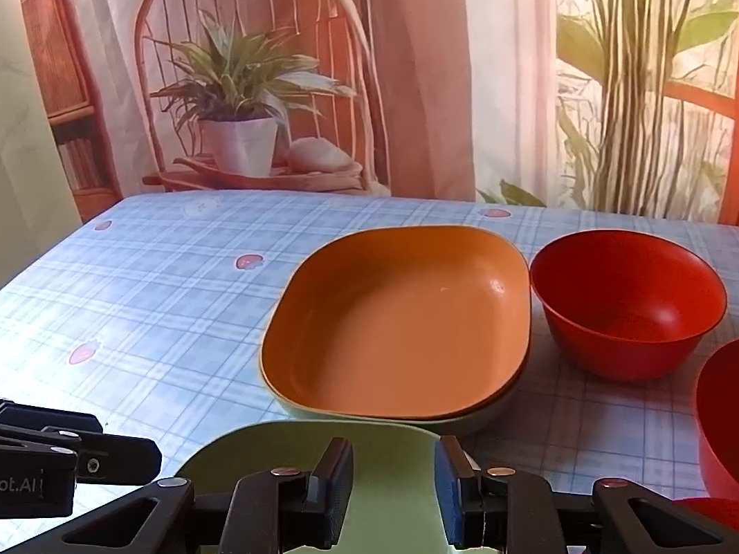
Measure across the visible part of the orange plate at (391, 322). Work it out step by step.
Actual span ~ 15.1 cm
Edges: (270, 322), (529, 322)
Span in pixels = 529 - 270 = 259 px
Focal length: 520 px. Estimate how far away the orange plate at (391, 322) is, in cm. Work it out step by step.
Distance from the camera = focal length * actual span / span in pixels = 520 * 15.1 / 259 = 30.3 cm
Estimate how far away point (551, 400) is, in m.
0.281
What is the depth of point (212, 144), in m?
0.718
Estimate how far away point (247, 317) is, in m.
0.370
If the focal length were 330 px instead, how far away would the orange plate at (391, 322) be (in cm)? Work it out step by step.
Distance from the camera = focal length * actual span / span in pixels = 330 * 15.1 / 259 = 19.2 cm
